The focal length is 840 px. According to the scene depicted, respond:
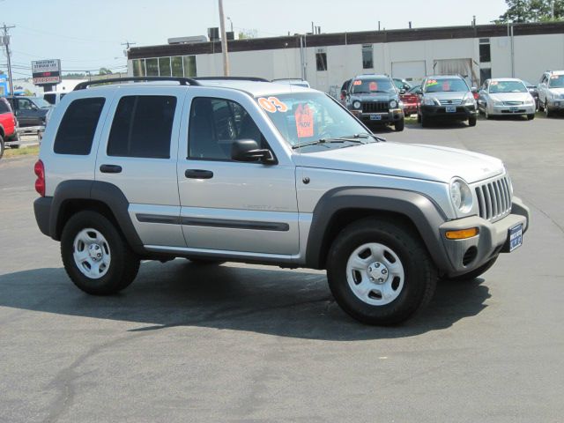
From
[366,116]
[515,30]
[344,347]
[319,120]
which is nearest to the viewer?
[344,347]

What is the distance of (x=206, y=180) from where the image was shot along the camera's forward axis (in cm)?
689

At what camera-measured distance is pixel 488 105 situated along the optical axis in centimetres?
3045

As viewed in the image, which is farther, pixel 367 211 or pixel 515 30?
pixel 515 30

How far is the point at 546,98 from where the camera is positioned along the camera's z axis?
104 ft

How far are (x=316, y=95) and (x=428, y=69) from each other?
174 ft

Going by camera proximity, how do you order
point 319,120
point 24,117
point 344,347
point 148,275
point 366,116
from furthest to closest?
point 24,117
point 366,116
point 148,275
point 319,120
point 344,347

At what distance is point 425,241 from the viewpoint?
603cm

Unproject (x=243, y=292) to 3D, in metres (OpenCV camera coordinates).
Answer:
(-0.35, 0.74, 7.69)

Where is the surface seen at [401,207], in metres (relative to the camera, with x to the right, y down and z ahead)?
(0.86, -0.03, 6.04)

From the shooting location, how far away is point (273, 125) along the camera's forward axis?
6.75 metres

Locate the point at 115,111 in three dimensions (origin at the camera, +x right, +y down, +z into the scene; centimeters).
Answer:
(-149, -89, 753)

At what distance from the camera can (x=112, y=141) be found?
7.48 m

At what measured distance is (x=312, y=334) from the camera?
621 centimetres

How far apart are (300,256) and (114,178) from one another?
191 cm

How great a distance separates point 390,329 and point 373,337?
0.23 meters

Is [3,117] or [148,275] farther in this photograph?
[3,117]

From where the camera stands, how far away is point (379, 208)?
6.13 m

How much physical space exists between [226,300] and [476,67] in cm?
5438

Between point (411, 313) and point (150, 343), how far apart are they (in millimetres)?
1938

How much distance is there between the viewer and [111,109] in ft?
24.7

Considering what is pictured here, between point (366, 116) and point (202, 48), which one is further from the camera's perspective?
point (202, 48)

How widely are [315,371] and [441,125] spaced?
81.8 ft
